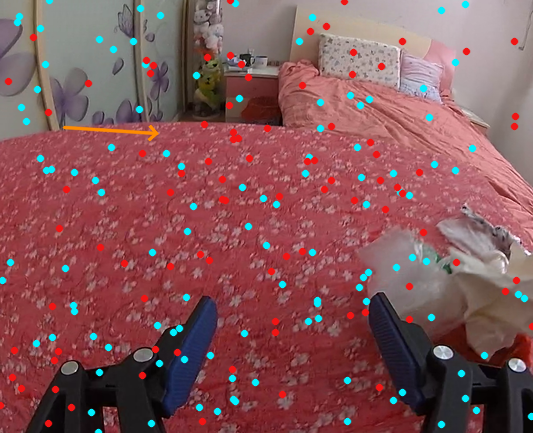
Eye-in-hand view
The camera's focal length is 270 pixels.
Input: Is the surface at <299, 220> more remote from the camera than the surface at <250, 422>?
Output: yes
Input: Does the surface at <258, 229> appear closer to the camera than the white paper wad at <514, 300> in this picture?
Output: no
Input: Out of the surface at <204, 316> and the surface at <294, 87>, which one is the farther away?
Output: the surface at <294, 87>
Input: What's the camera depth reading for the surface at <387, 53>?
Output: roughly 1.771 meters
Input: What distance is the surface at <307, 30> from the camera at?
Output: roughly 1.811 meters
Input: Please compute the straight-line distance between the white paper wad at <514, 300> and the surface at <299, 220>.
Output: roughly 0.220 meters
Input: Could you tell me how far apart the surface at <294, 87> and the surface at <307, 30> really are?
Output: roughly 0.740 meters
